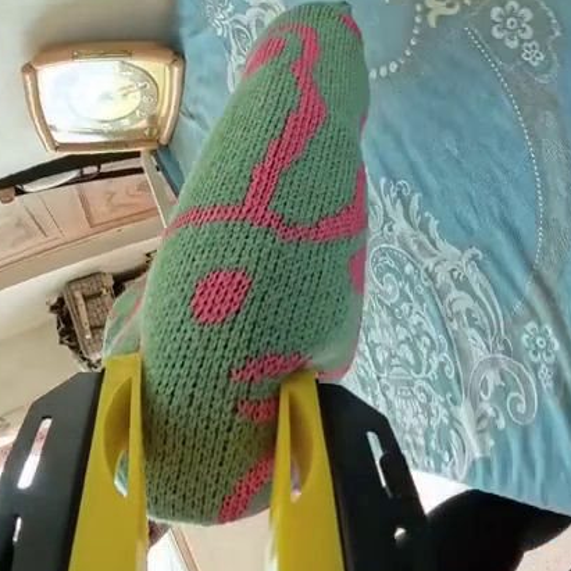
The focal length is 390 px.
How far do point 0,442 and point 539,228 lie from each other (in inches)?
176.64

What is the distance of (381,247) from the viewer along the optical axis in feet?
1.776

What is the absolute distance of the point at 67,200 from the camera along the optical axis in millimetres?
1902

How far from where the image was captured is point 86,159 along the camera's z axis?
4.787ft

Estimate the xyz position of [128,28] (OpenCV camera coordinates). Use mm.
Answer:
(-387, -739, 925)

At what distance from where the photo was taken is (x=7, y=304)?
259.8 cm

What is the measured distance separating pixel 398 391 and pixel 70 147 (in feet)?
4.187

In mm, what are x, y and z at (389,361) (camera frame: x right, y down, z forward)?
(163, 111, 589)

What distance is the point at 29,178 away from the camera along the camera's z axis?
4.470 ft

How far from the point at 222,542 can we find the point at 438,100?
437.5 cm

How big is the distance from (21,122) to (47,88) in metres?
0.260

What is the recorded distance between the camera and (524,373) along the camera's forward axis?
37.1 cm

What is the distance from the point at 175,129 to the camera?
1256mm

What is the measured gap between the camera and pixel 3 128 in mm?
1036

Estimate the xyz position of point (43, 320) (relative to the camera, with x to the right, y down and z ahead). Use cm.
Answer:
(-239.4, 26.1, 337.7)

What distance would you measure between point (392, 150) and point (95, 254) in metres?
2.563

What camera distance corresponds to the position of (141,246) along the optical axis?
9.137 feet

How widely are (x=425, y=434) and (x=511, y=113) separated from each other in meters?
0.434

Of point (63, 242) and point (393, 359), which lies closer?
point (393, 359)

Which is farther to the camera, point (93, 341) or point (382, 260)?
point (93, 341)

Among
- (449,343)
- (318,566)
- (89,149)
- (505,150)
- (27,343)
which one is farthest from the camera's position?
(27,343)

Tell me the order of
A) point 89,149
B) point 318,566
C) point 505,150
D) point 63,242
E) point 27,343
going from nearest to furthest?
point 318,566, point 505,150, point 89,149, point 63,242, point 27,343

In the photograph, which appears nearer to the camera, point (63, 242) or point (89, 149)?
point (89, 149)
